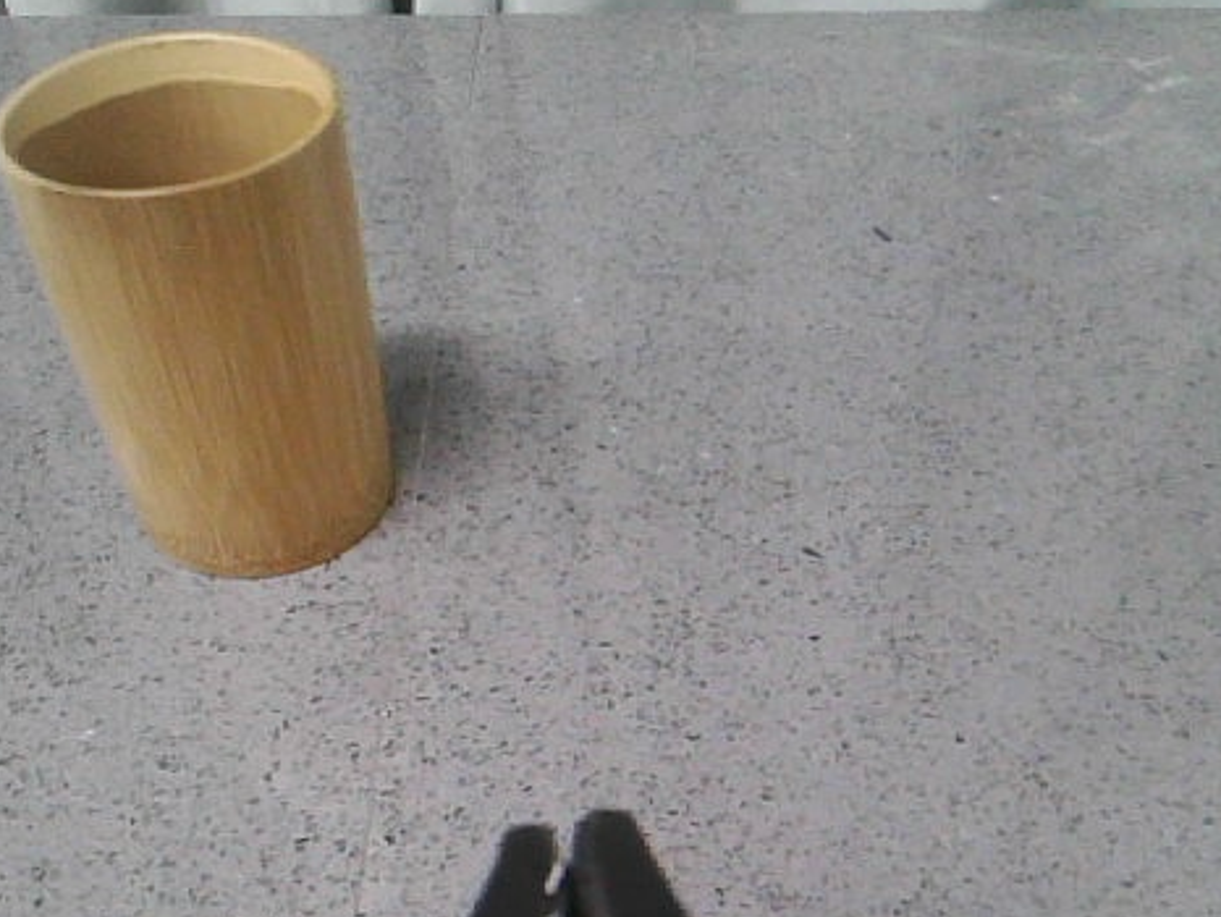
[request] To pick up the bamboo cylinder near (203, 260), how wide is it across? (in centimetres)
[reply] 7.7 cm
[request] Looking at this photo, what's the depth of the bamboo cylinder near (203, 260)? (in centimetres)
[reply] 29.9 cm
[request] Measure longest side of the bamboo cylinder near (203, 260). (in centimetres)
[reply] 14.6 cm
